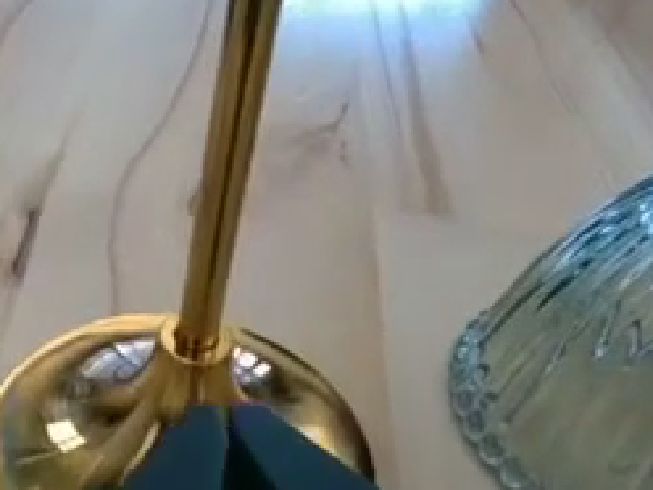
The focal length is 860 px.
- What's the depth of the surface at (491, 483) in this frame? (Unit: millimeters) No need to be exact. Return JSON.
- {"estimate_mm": 162}
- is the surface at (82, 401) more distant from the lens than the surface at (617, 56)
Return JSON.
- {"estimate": false}
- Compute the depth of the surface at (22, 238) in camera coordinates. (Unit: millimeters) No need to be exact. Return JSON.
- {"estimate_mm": 190}
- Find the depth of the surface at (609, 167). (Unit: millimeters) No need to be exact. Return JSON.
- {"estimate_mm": 273}
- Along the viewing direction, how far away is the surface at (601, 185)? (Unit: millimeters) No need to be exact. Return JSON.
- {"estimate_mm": 263}
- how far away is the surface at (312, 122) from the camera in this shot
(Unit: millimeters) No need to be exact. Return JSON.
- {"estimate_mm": 262}
